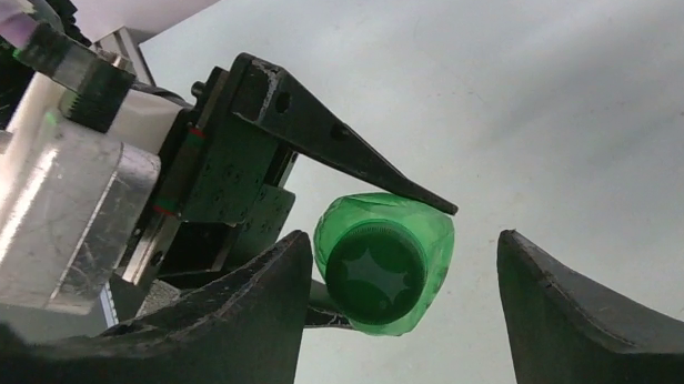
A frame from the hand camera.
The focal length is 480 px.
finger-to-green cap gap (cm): 1.5
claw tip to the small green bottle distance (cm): 1.0
